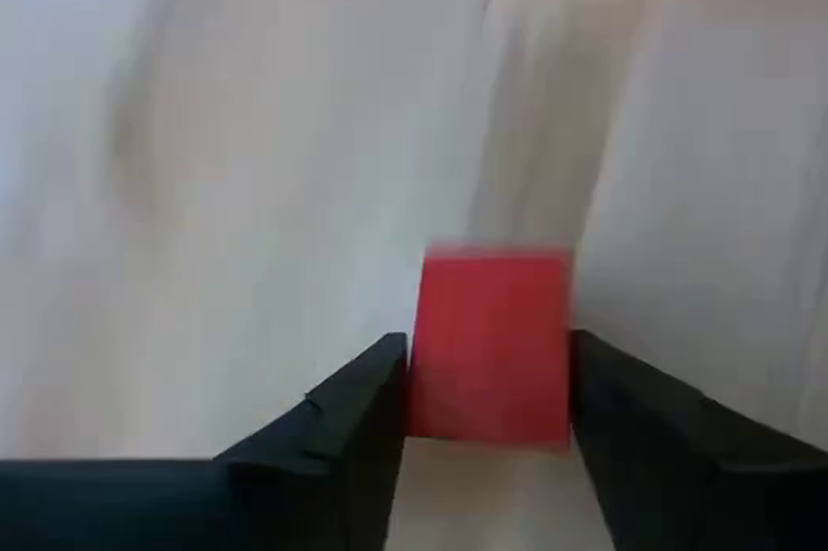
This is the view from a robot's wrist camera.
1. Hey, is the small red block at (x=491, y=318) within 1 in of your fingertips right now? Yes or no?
yes
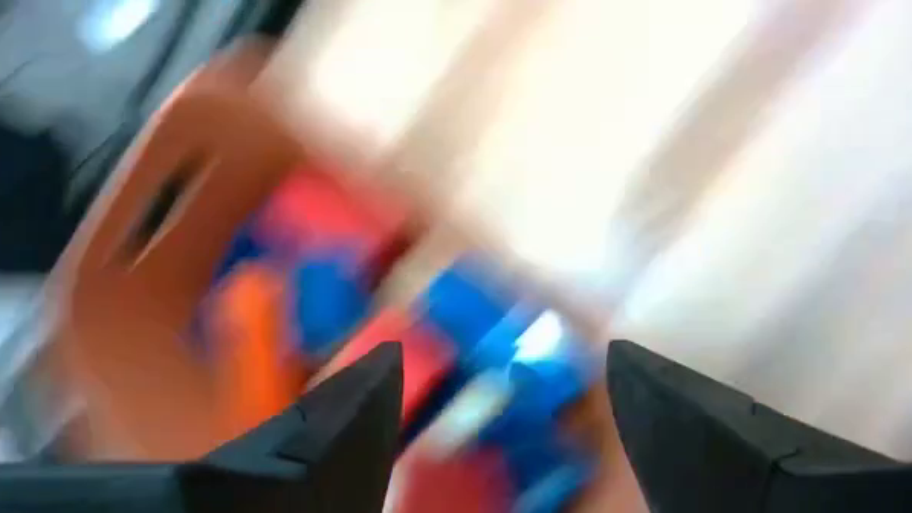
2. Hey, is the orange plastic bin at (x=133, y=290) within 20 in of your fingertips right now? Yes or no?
yes
